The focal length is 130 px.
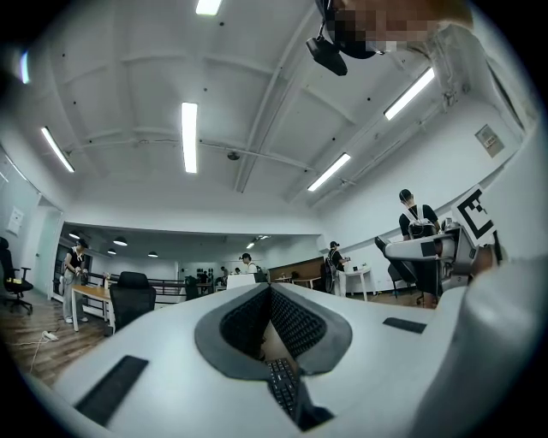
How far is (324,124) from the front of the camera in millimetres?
2206

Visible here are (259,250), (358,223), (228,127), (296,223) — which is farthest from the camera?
(259,250)

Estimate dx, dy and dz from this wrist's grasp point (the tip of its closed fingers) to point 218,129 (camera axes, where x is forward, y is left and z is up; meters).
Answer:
(2.058, 1.062, 1.853)

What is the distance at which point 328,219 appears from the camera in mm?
4478

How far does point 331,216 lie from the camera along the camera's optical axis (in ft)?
14.277

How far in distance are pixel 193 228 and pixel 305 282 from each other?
526.6cm

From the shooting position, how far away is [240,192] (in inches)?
148.75

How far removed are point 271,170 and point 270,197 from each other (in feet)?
3.521

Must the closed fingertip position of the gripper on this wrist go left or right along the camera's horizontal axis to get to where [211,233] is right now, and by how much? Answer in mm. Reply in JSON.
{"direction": "left", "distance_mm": 1510}

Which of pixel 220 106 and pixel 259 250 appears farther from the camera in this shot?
pixel 259 250

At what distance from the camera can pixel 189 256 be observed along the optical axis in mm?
5200

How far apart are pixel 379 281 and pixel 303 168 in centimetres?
379.7

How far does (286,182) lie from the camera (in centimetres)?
381.6

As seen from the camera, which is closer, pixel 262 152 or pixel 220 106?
pixel 220 106

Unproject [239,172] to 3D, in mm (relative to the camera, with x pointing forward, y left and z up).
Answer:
(3042, 800, 1170)

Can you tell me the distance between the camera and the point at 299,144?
8.685 feet

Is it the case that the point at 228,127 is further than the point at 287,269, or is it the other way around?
the point at 287,269

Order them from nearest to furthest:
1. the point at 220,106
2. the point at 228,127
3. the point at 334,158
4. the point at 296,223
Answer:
the point at 220,106
the point at 228,127
the point at 334,158
the point at 296,223

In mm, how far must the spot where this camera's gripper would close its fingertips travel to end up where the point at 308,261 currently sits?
6025

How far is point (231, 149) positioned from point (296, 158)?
1.718 metres

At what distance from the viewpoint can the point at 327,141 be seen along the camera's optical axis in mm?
2587

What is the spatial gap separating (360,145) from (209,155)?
3625 millimetres

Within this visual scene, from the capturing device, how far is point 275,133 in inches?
86.44

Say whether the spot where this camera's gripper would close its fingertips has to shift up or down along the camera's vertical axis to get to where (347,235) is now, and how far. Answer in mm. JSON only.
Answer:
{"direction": "down", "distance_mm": 467}

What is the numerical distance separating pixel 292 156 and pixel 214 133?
1.851 meters

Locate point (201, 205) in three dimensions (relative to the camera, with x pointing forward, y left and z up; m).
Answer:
(3.123, 1.825, 0.359)

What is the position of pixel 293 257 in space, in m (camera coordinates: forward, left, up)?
(6.451, -1.112, -1.944)
